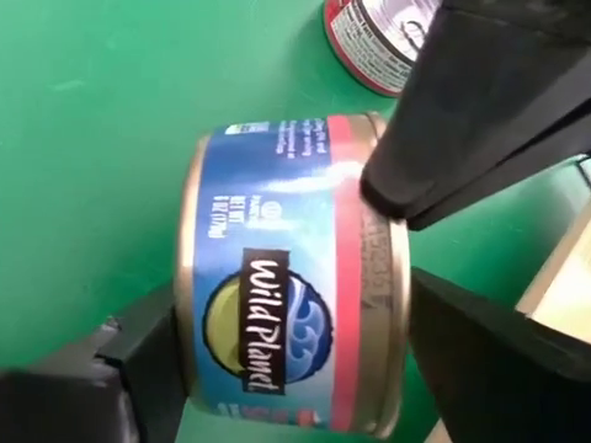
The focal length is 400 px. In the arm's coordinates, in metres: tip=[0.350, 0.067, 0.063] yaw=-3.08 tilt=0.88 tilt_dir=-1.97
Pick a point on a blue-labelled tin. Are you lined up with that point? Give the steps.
Blue-labelled tin: pixel (288, 277)
Going straight down, the gripper lands at: (295, 288)
Error right in the image: about -0.018 m
Error up in the image: about -0.005 m (measured in the arm's xy plane; from this camera angle, the point appears above the landing spot)
Image right, in the arm's axes = (cos(yaw), sin(yaw)) = (cos(-3.08), sin(-3.08)) = (-0.998, -0.062)
Image up, in the arm's axes = (-sin(yaw), cos(yaw)) = (0.062, -0.998)
Move = error right * image right + error up * image up = -0.018 * (-0.998, -0.062) + (-0.005) * (0.062, -0.998) = (0.018, 0.006) m
Target = tip + move = (0.350, 0.067) + (0.018, 0.006) = (0.368, 0.073) m
Length of the move = sqrt(0.018^2 + 0.006^2) = 0.019 m
Lined up (within 0.02 m)? 0.019 < 0.02, so yes
